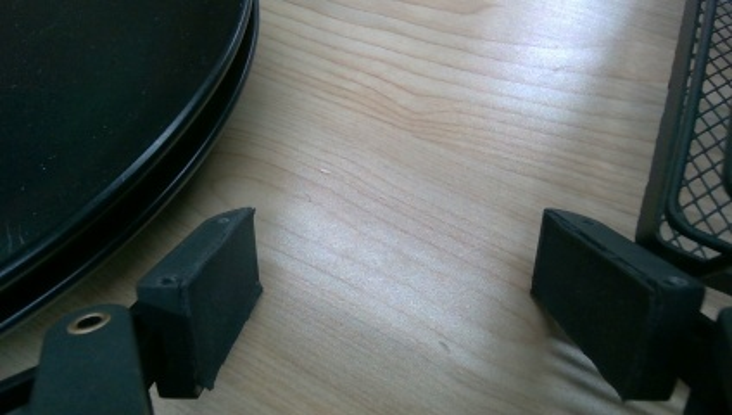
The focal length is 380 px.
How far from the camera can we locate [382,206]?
0.115 meters

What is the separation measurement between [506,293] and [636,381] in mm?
41

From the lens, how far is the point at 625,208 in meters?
0.114

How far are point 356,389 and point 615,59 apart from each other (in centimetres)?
15.4

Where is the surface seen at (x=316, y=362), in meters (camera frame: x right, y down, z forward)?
(-0.012, 0.039, 0.093)

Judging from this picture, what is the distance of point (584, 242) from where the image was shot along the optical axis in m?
0.071

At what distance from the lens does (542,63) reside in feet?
0.478

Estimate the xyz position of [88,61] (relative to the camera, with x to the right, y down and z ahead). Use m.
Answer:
(-0.089, -0.047, 0.120)

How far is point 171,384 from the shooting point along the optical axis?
0.214 ft

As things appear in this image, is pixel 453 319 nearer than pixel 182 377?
No

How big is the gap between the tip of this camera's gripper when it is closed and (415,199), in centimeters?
1.2

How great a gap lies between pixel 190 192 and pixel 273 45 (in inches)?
2.83

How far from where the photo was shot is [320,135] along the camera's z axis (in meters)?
0.128

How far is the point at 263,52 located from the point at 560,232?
0.416 feet

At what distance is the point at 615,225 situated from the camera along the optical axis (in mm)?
111

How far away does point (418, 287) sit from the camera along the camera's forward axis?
102 millimetres

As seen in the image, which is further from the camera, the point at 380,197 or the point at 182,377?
the point at 380,197

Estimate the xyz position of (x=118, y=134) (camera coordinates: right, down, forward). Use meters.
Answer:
(-0.062, -0.018, 0.093)

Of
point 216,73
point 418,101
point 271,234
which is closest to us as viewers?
point 216,73

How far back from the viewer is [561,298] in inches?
3.10

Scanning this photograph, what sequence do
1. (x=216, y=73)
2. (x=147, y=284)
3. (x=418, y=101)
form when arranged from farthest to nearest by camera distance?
(x=418, y=101)
(x=216, y=73)
(x=147, y=284)

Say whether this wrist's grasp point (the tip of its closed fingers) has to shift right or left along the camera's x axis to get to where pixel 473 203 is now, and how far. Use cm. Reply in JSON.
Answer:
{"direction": "right", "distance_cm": 2.5}

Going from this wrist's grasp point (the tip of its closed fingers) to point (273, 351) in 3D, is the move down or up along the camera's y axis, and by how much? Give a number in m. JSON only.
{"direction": "down", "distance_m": 0.030}

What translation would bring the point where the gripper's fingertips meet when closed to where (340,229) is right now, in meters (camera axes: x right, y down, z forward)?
(-0.016, 0.000, -0.001)

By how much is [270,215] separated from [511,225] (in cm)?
7.2

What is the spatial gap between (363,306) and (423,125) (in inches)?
2.61

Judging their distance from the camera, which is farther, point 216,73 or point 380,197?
point 380,197
